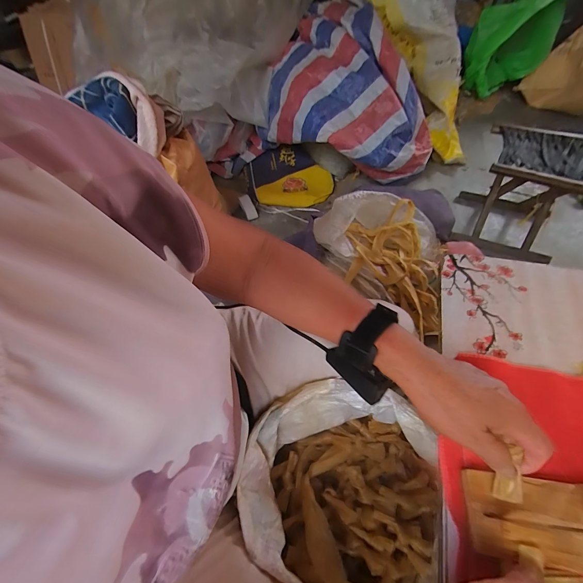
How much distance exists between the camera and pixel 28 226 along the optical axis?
0.142 meters

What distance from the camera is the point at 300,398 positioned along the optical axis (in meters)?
0.390

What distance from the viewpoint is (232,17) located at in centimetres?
113.9

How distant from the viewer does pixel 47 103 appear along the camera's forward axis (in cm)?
16.2

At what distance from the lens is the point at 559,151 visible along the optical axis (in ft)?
3.057

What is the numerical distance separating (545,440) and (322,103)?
3.550 feet

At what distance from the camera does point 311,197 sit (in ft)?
3.910

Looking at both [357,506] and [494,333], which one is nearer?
[494,333]

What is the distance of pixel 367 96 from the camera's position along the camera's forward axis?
1.003m

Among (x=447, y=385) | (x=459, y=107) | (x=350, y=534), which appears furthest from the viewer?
(x=459, y=107)

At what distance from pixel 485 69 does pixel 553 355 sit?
1688 mm

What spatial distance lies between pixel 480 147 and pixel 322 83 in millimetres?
795

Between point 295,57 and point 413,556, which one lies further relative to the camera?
point 295,57

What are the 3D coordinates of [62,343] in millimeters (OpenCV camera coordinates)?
(-116, 26, 151)

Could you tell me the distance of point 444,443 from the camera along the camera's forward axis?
0.294m

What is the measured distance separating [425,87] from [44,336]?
143.4 centimetres

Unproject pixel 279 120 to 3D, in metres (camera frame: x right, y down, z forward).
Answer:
(-0.044, -0.649, 1.138)

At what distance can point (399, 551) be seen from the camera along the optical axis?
39.6 centimetres

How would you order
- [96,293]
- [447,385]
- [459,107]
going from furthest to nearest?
[459,107] > [447,385] > [96,293]

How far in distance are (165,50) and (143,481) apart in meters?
1.309

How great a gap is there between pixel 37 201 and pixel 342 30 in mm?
1277

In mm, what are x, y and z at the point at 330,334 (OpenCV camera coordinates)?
(39, 42, 293)
